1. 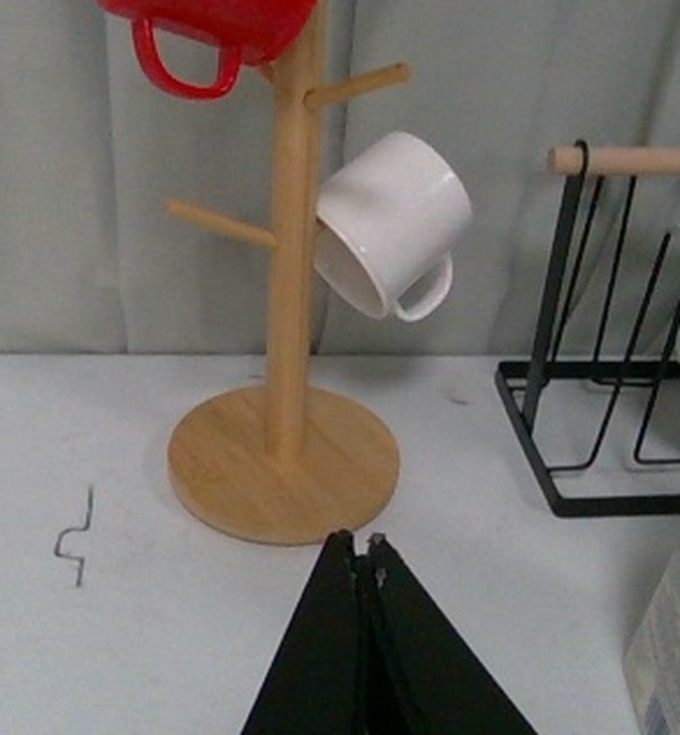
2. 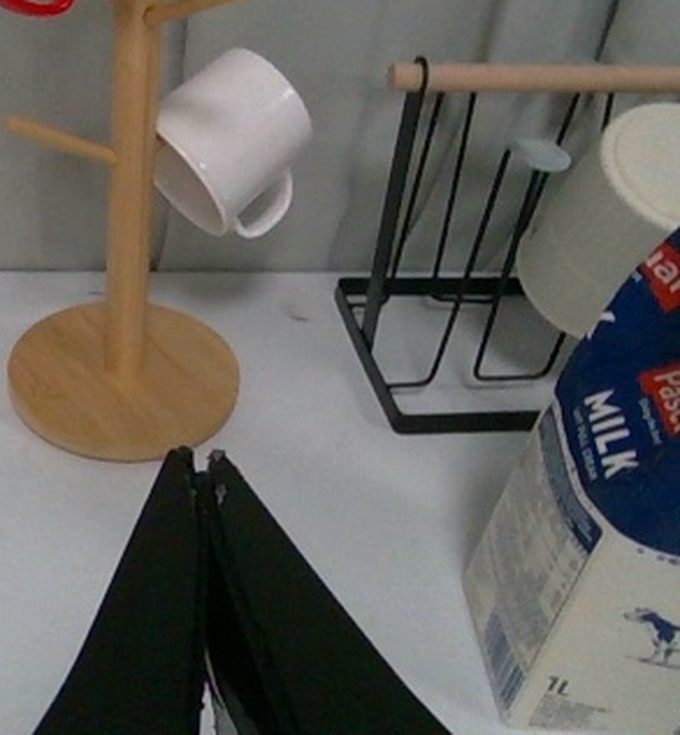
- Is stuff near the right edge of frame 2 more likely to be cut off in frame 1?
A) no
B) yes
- B)
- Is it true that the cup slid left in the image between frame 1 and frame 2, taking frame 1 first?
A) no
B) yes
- B)
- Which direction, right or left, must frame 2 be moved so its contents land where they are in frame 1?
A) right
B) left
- A)
